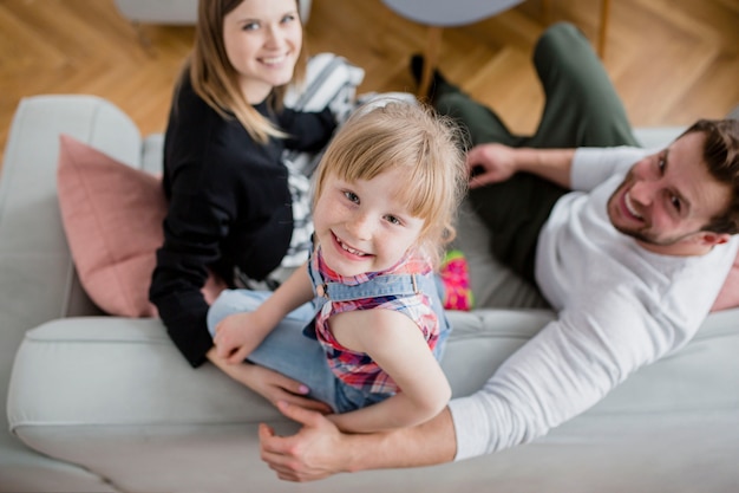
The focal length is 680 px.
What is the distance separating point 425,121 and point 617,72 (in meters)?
1.68

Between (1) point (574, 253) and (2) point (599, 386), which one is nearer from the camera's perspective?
(2) point (599, 386)

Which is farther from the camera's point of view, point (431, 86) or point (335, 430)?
point (431, 86)

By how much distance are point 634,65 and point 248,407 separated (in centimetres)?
185

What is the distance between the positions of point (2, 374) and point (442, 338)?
0.74m

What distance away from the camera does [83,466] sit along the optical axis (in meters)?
1.15

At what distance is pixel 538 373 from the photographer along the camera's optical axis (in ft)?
3.55

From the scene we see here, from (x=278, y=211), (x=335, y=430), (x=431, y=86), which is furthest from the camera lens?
(x=431, y=86)

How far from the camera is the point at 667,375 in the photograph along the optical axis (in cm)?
110

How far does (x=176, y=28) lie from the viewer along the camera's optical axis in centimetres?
237

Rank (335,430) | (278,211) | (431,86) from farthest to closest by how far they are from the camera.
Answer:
1. (431,86)
2. (278,211)
3. (335,430)

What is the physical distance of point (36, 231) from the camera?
1.27m

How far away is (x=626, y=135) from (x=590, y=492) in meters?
0.75

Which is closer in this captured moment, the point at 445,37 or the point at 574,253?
the point at 574,253

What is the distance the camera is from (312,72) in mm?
1535

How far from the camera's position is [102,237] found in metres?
1.20

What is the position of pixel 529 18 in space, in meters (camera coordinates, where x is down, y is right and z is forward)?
(-0.81, 0.57, 2.39)

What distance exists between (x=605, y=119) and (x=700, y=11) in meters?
1.23

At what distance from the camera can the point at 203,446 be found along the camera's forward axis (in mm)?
1071

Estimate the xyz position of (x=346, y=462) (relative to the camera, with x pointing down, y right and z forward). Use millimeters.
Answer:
(333, -35, 1042)

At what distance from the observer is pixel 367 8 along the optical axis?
2.42 meters

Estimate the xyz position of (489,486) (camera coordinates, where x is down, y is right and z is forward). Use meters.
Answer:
(0.42, 0.21, 1.20)

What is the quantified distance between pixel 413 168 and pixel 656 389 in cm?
59
